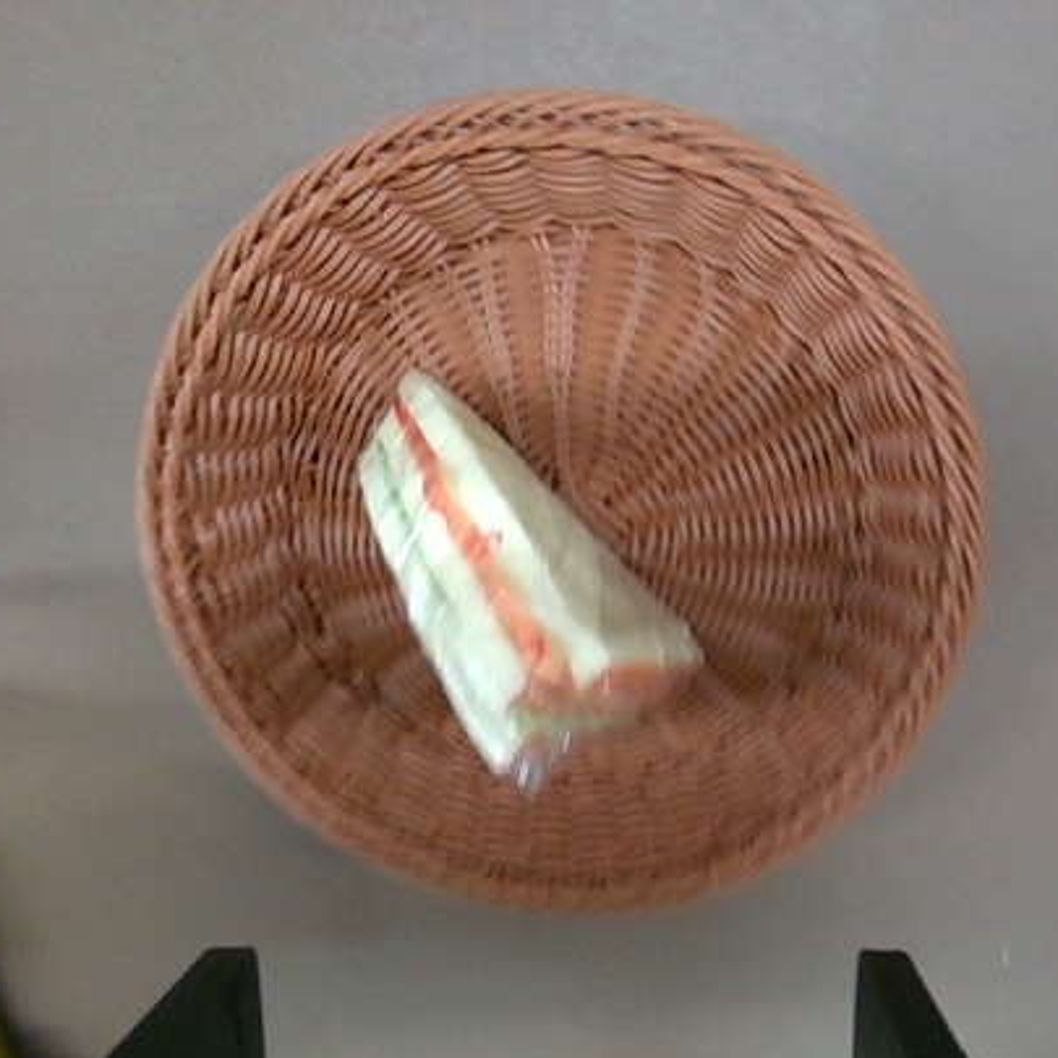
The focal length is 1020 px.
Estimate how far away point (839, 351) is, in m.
0.350
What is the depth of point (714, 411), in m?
0.374
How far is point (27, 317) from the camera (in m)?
0.375
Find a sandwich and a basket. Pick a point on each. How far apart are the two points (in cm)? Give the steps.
Sandwich: pixel (510, 581), depth ≈ 30.5 cm
Basket: pixel (845, 393), depth ≈ 36.4 cm
Difference across the image ≈ 13.3 cm
Depth difference = 36.4 - 30.5 = 5.9 cm
Total distance = √(difference across the image² + depth difference²) = √(13.3² + 5.9²) = 14.5 cm
